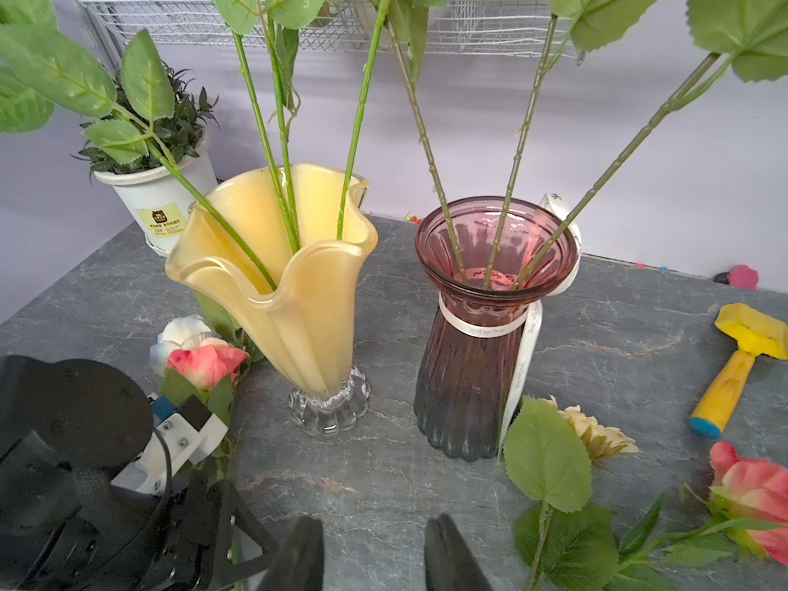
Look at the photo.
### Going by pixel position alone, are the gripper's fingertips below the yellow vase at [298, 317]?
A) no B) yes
B)

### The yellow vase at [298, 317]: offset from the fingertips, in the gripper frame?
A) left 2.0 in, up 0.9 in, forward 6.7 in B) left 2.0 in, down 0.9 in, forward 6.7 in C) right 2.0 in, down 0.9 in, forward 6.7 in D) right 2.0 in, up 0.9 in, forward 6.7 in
B)

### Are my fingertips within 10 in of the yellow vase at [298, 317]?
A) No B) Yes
B)

